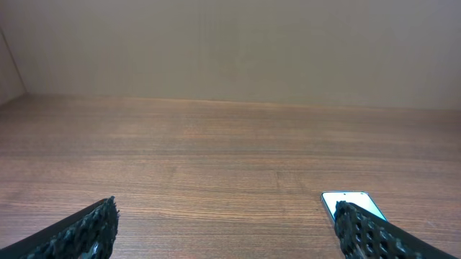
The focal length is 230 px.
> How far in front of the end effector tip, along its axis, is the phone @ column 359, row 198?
roughly 18.2 centimeters
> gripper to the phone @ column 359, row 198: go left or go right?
right
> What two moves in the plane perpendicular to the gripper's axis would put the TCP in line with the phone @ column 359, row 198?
18.2 centimeters right; 15.9 centimeters down
